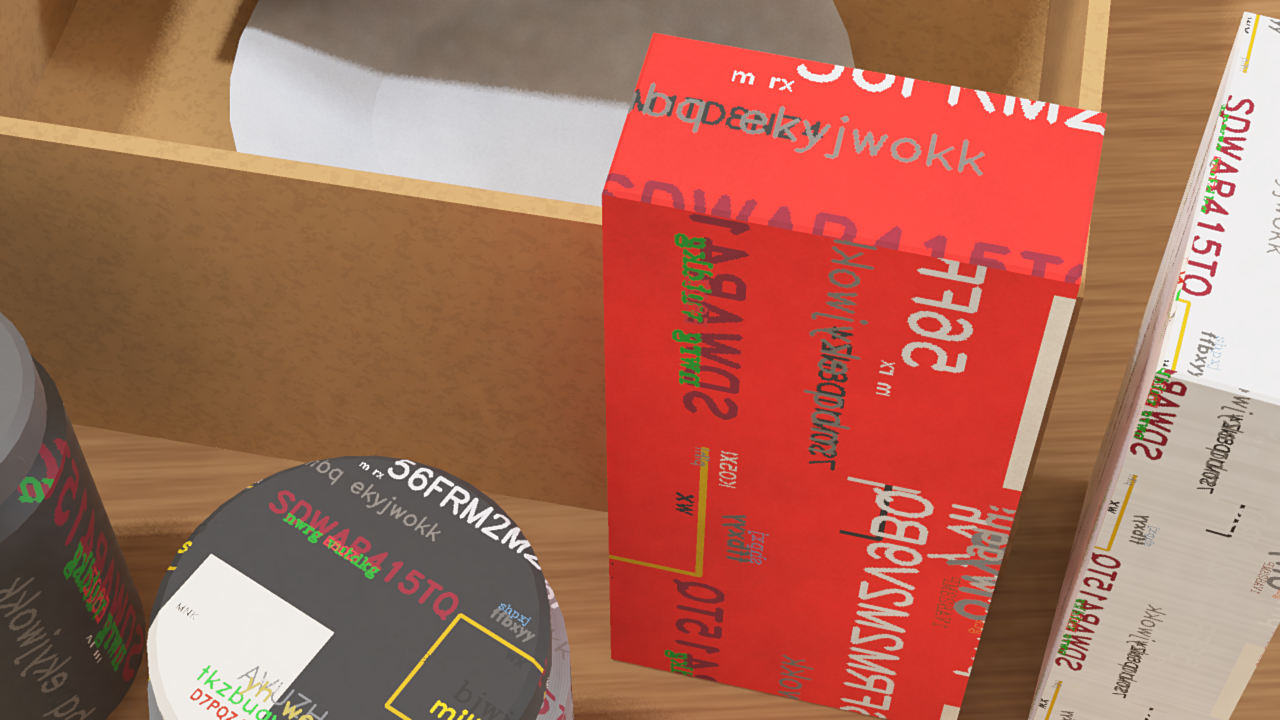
greater camera distance (the box at pixel [827, 366], the surface at [1041, 658]) = surface at [1041, 658]
closer to viewer the surface at [607, 380] vs the surface at [662, 664] = surface at [607, 380]
the surface at [1171, 694] camera distance (cm) = 45.8
